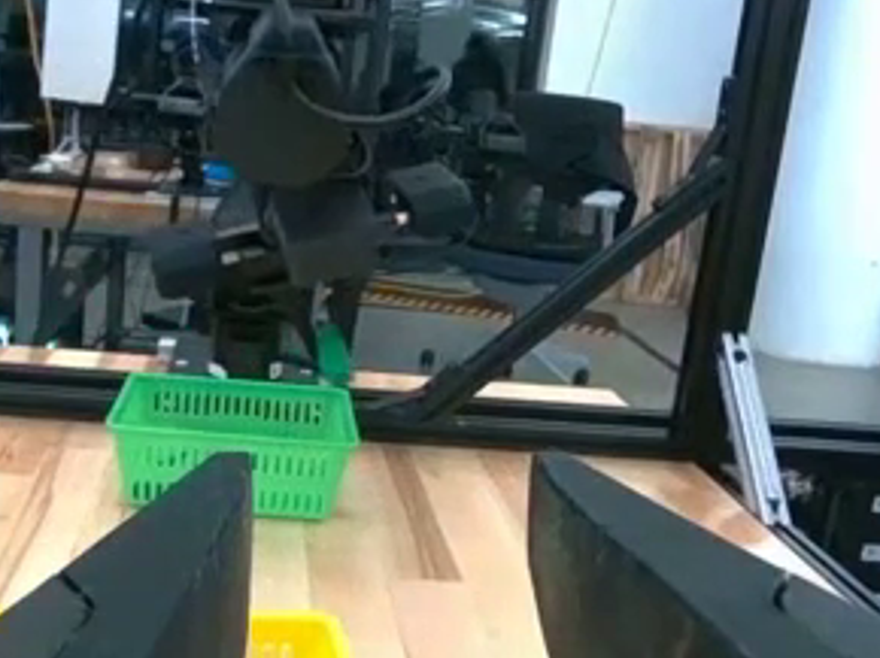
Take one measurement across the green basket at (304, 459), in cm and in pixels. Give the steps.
True size: about 14.2 cm
Opposite edges: (115, 436), (348, 455)
Size in the image = sqrt((348 - 115)^2 + (455 - 436)^2) = 234 px
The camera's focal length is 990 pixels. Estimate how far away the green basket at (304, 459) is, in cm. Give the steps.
Depth = focal length * true size / size in the image = 990 * 14.2 / 234 = 60.1 cm
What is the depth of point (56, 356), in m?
0.888
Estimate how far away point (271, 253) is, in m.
0.564
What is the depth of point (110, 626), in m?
0.066
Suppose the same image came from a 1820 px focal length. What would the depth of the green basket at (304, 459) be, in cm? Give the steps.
Depth = focal length * true size / size in the image = 1820 * 14.2 / 234 = 110.4 cm
